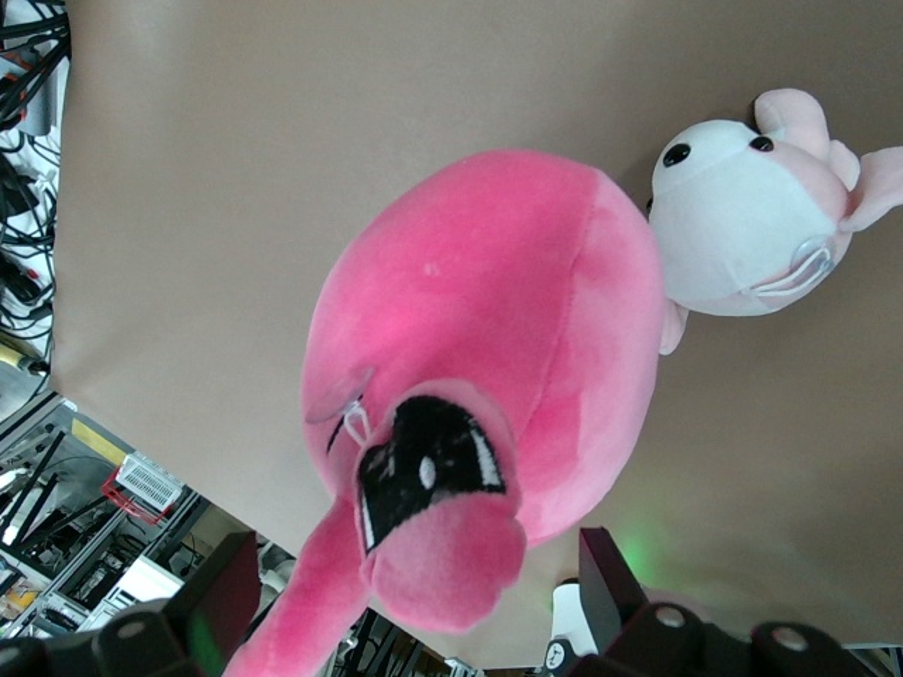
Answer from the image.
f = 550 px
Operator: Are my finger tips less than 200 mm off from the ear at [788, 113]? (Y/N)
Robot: N
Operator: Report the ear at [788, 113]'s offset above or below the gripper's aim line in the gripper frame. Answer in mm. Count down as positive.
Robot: -182
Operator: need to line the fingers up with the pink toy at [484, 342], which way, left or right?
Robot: right
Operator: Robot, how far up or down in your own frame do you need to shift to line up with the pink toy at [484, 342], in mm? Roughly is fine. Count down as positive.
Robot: -60
